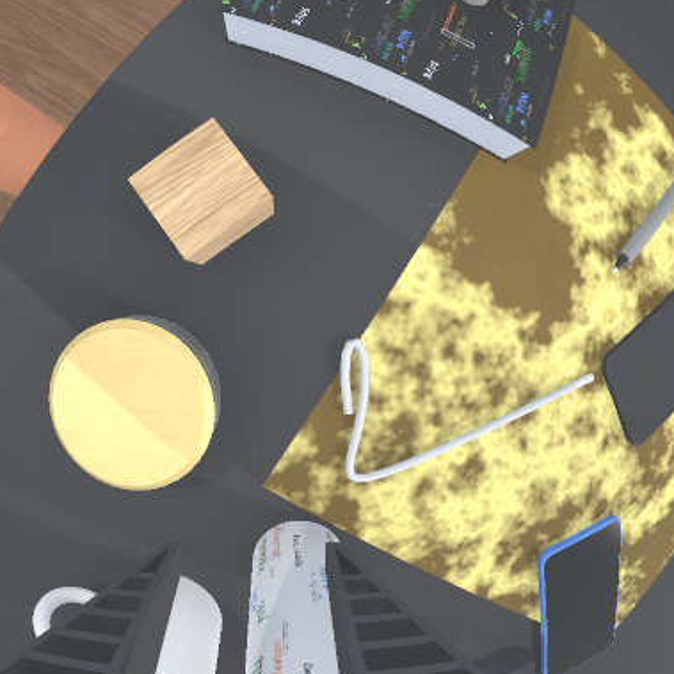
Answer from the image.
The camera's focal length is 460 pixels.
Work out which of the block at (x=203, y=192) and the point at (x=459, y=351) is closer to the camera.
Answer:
the block at (x=203, y=192)
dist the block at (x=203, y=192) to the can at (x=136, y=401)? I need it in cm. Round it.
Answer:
approximately 10 centimetres
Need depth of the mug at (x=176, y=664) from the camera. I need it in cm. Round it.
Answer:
approximately 17 centimetres
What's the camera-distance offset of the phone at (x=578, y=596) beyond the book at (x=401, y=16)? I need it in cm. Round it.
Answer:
approximately 8 centimetres
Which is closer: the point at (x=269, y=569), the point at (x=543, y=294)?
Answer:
the point at (x=269, y=569)
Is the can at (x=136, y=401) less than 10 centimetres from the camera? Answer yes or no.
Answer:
no
